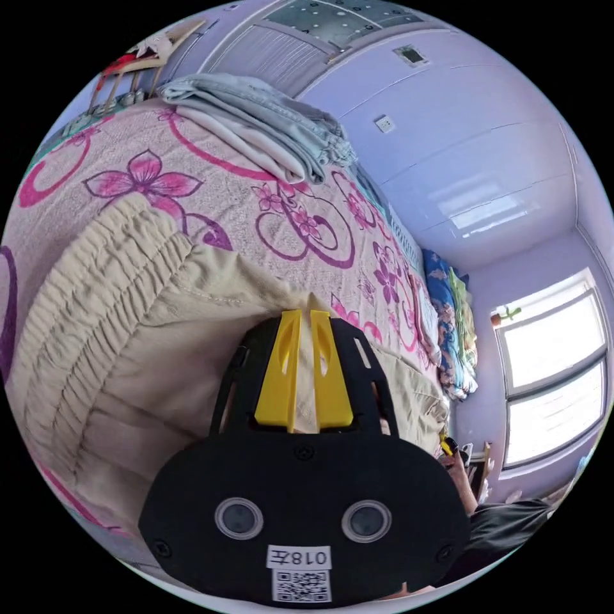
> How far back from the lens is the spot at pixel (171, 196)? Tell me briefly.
Approximately 15.3 cm.
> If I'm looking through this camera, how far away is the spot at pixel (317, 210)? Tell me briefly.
Approximately 39.0 cm.
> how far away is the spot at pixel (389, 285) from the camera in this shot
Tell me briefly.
Depth: 58.1 cm.
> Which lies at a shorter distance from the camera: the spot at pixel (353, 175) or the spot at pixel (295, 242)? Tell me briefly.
The spot at pixel (295, 242) is the nearer one.
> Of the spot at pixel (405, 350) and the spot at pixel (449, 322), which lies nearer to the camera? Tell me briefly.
The spot at pixel (405, 350) is closest.
